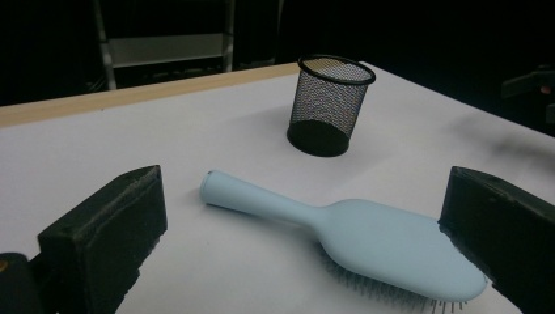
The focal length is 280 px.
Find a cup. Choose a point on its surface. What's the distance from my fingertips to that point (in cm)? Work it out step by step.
Where the fingertips would meet: at (303, 173), depth ≈ 11.2 cm
Cup: at (330, 104), depth ≈ 30.7 cm
Forward = object depth − fingertip depth = 30.7 − 11.2 = 19.5 cm
Right of the fingertips ≈ 4.8 cm
Down from the fingertips ≈ -6.3 cm
Straight-line distance = √(forward² + right² + down²) = √(19.5² + 4.8² + (-6.3)²) = 21.0 cm
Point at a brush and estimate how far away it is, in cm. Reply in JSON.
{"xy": [365, 242], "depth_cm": 20.0}
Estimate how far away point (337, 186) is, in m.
0.306
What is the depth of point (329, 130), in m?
0.327
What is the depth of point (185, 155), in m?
0.312
